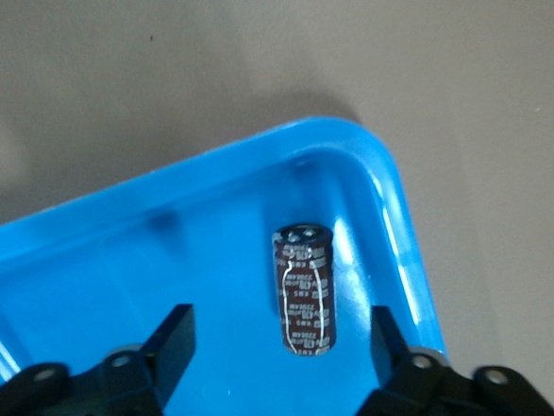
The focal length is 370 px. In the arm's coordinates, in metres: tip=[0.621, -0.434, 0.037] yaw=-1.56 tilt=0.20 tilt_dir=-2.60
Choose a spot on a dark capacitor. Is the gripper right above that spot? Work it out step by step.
Dark capacitor: pixel (304, 288)
Going straight down, the gripper lands at: (280, 311)
Error right in the image: about 0.012 m
Error up in the image: about 0.013 m
Image right, in the arm's axes = (cos(yaw), sin(yaw)) = (cos(-1.56), sin(-1.56)) = (0.011, -1.000)
Image up, in the arm's axes = (-sin(yaw), cos(yaw)) = (1.000, 0.011)
Move = error right * image right + error up * image up = 0.012 * (0.011, -1.000) + 0.013 * (1.000, 0.011) = (0.013, -0.012) m
Goal = tip + move = (0.621, -0.434) + (0.013, -0.012) = (0.634, -0.446) m
Length of the move = sqrt(0.013^2 + (-0.012)^2) = 0.018 m
Lined up (within 0.02 m)? 0.018 < 0.02, so yes
